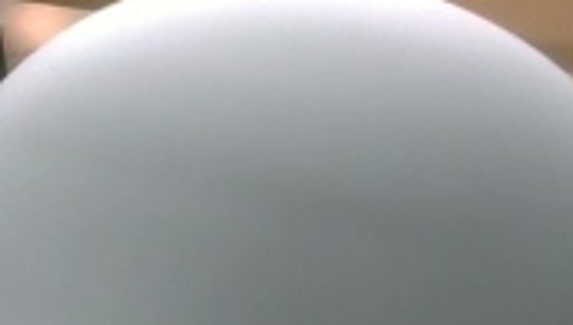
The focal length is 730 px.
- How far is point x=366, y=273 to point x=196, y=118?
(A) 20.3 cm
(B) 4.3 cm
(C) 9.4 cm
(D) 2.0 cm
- D
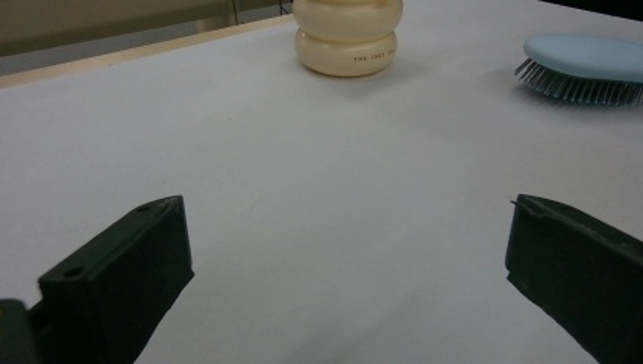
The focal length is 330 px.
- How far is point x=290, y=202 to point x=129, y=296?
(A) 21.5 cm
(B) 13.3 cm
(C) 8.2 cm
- B
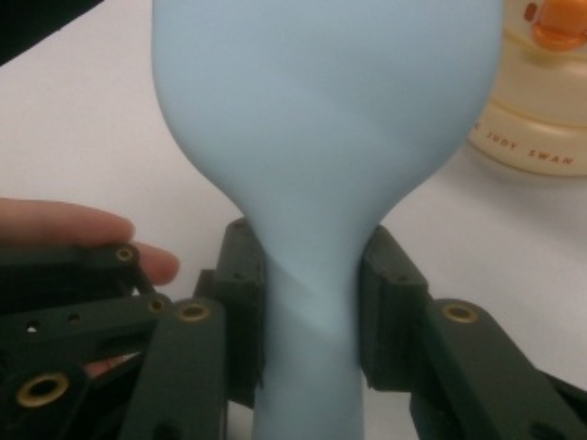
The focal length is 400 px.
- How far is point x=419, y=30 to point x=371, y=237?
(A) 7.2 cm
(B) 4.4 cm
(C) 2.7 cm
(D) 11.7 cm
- B
